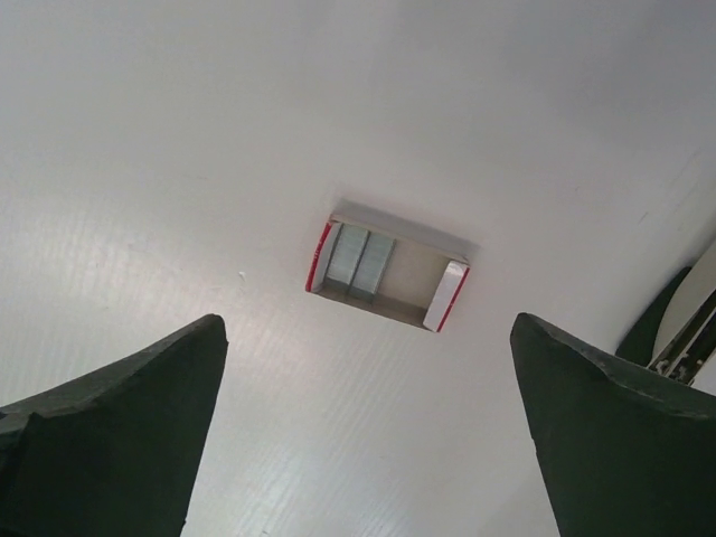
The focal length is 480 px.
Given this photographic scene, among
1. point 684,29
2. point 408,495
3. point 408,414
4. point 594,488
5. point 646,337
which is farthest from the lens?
point 408,495

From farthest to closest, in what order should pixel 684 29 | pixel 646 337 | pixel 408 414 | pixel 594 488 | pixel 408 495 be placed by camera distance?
1. pixel 408 495
2. pixel 408 414
3. pixel 646 337
4. pixel 684 29
5. pixel 594 488

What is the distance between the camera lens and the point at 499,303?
234 millimetres

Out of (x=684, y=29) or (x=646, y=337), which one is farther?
(x=646, y=337)

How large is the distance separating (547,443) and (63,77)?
227mm

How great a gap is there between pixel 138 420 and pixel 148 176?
15.1 cm

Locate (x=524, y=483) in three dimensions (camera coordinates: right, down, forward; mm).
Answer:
(98, 126, 278)

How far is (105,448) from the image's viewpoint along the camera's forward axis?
0.271 feet

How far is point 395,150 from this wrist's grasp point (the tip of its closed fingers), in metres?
0.091

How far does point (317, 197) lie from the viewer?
8.56 inches

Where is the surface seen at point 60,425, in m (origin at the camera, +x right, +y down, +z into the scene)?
(-0.043, 0.023, 0.071)

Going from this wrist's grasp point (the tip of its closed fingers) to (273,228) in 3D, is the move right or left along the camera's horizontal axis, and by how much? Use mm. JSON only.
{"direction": "left", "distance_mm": 42}

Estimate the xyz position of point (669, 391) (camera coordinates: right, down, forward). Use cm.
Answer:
(5.6, 2.2, 8.4)

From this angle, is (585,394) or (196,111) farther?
(196,111)

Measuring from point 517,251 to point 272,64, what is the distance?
135 millimetres

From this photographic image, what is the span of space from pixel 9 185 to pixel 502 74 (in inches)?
8.80

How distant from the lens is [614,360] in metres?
0.101

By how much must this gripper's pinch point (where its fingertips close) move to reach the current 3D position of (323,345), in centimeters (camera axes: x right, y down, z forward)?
(-2.0, 2.2, 9.7)

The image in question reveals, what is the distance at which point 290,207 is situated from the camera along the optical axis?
0.220 meters

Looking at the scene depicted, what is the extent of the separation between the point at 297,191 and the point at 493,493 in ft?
0.689

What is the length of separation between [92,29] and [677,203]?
0.855 feet

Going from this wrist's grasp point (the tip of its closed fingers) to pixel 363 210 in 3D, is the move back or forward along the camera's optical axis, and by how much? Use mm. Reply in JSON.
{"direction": "forward", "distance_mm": 70}

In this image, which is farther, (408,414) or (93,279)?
(408,414)

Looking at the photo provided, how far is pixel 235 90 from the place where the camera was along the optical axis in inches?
7.94

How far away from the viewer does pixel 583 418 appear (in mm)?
98

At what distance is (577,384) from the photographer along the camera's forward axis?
3.94 inches

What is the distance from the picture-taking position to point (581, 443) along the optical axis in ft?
0.324
